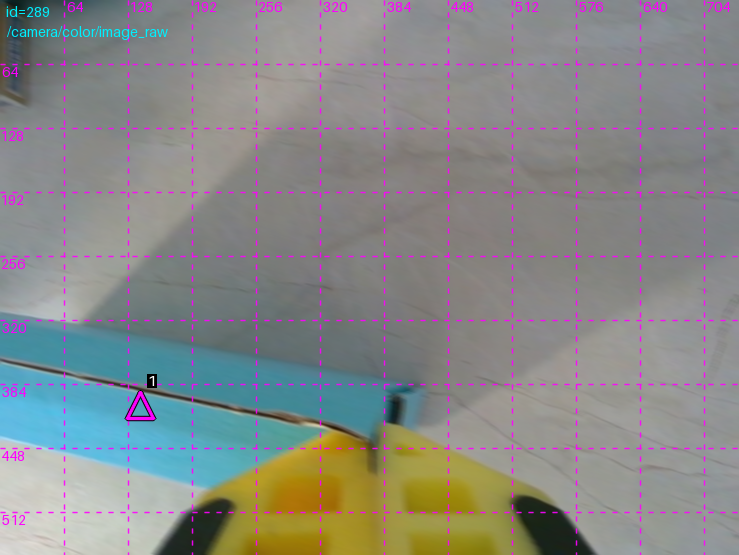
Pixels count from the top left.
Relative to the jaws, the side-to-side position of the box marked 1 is 57 millimeters left.
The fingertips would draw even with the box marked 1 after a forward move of 19 millimeters.
